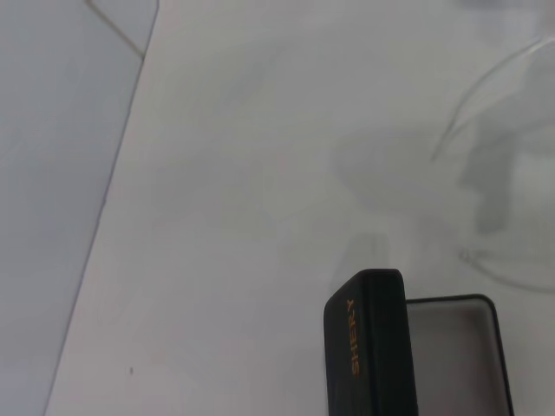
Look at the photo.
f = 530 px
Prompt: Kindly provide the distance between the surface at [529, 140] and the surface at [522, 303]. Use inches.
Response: Straight line: 3.7 inches.

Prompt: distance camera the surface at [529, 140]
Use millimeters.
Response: Roughly 300 millimeters from the viewpoint.

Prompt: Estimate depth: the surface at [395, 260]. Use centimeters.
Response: It's roughly 30.8 centimeters from the lens.

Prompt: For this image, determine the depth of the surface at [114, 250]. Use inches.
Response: Its depth is about 16.2 inches.

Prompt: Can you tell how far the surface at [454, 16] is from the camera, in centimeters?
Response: The surface at [454, 16] sits about 35.8 centimeters away.

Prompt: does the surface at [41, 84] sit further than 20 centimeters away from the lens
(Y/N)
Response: Y

